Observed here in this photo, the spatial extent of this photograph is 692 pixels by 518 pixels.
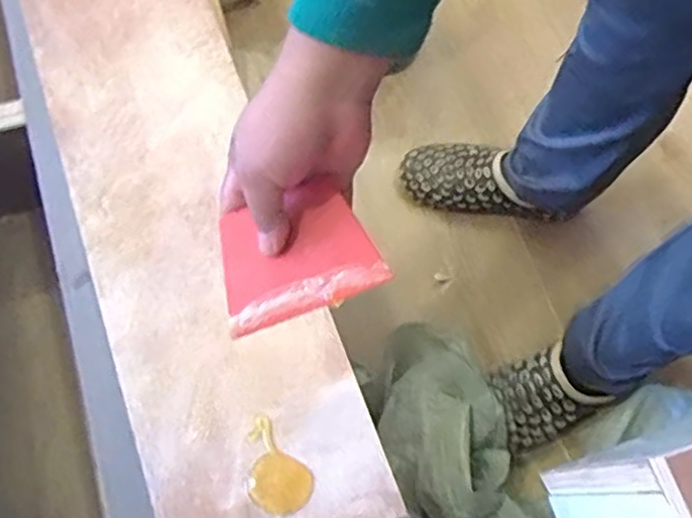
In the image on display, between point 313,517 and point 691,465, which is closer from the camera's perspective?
point 691,465

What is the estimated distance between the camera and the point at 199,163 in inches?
26.62

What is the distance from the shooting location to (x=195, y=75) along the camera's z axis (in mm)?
713

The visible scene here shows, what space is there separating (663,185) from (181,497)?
85.5cm

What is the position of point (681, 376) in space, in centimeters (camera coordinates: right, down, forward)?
(49.6, 17.4, 96.3)

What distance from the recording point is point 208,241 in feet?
2.129

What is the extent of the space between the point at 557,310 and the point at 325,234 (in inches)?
24.96

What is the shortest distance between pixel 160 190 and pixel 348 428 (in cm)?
30.4

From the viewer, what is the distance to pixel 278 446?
0.578 metres

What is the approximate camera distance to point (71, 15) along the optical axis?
2.444ft

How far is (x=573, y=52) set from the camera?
0.729 m

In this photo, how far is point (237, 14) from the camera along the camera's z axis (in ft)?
3.556

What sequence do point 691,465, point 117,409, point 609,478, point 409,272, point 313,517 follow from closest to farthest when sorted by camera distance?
point 691,465 < point 609,478 < point 313,517 < point 117,409 < point 409,272

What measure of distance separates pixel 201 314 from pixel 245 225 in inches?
7.87

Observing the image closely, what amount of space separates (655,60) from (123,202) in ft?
1.828

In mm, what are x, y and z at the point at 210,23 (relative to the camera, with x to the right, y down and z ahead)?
(-152, -265, 731)

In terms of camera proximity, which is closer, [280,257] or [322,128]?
[322,128]

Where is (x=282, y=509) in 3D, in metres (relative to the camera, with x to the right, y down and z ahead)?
(-0.054, 0.213, 0.554)

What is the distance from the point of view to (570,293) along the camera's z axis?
0.982 metres

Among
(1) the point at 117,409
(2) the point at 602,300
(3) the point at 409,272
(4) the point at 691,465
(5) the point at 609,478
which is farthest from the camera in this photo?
(3) the point at 409,272

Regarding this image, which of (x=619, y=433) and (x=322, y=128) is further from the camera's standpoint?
(x=619, y=433)

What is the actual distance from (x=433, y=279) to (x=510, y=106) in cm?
35.0

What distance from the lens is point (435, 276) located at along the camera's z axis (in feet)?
3.126
